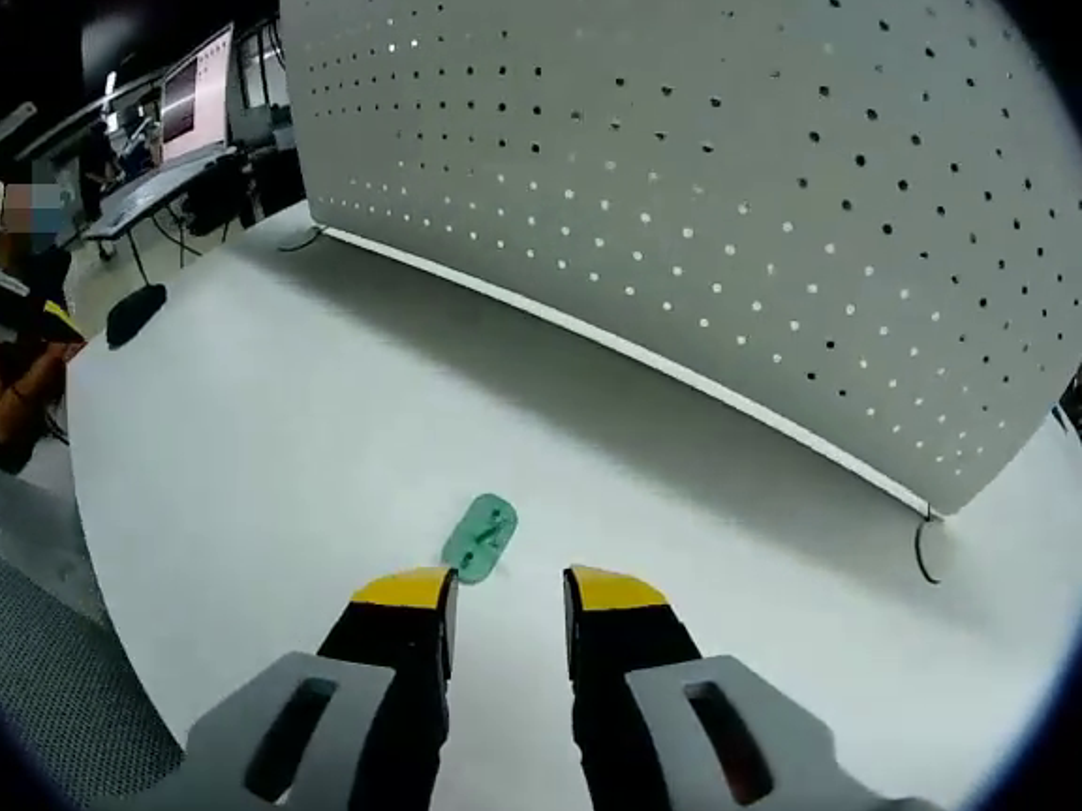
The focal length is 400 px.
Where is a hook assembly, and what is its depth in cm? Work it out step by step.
Pixel: (481, 535)
Edges: (456, 523), (502, 553)
Size in the image = √((502 - 456)² + (553 - 523)²) = 55 px
Actual size ≈ 2.5 cm
Distance from the camera = focal length × actual size / size in the image = 400 × 2.5 / 55 = 18.2 cm
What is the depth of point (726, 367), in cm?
22.7
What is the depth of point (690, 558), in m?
0.17
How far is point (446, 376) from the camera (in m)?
0.26
